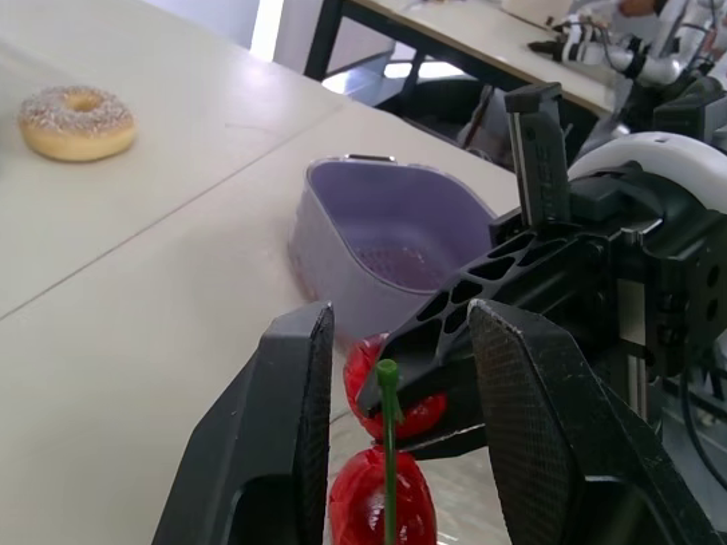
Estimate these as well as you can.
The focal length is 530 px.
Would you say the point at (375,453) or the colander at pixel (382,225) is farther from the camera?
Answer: the colander at pixel (382,225)
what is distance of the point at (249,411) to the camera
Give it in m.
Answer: 0.063 m
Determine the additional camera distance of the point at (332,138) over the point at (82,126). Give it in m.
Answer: 0.196 m
